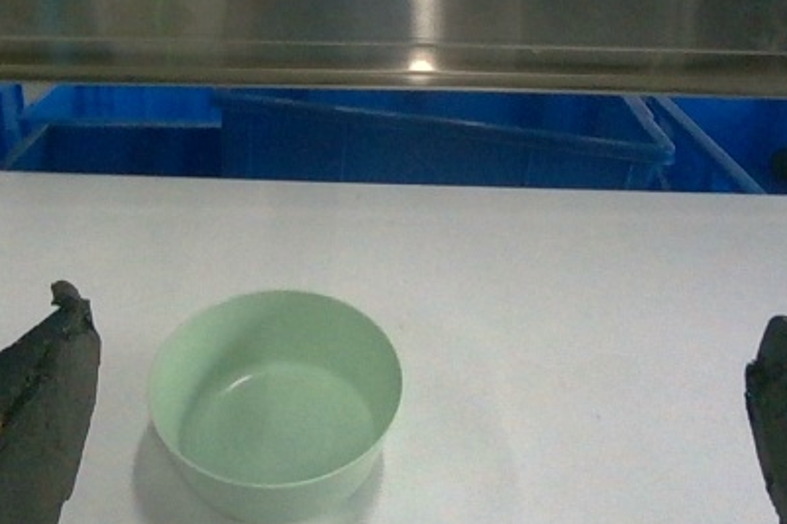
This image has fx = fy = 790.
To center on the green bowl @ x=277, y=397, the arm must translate left.
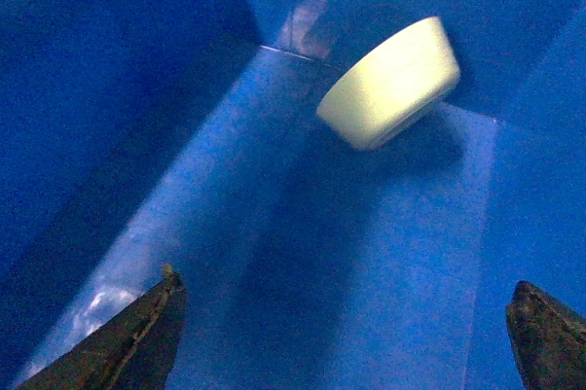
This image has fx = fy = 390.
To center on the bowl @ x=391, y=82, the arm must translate right.
